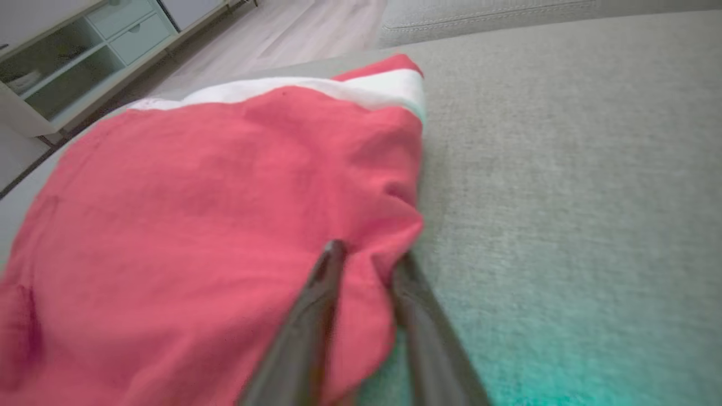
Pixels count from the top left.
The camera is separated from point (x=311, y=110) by 104 mm.
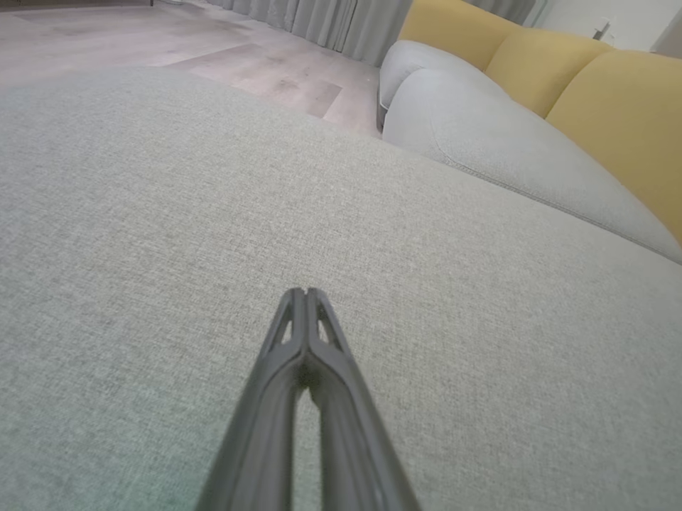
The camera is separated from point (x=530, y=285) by 251 mm.
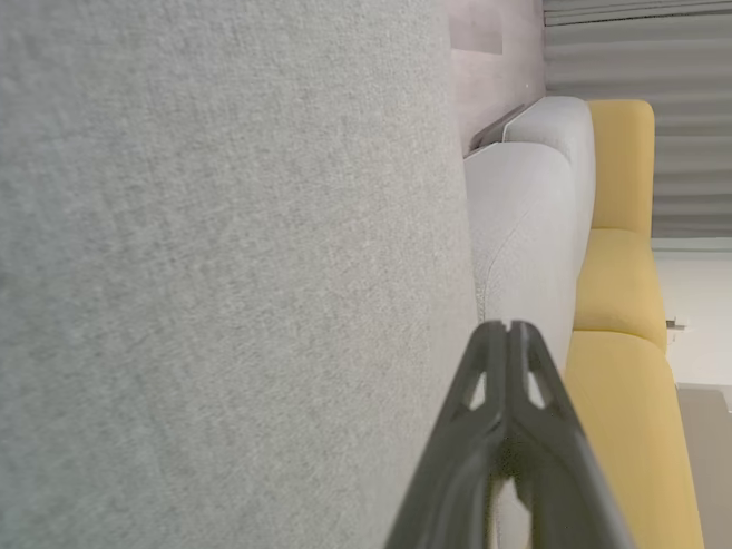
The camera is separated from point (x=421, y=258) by 284 mm.
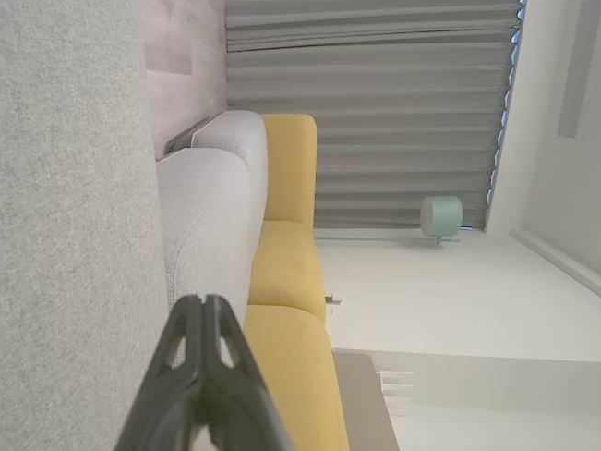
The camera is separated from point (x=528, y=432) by 2046 mm.
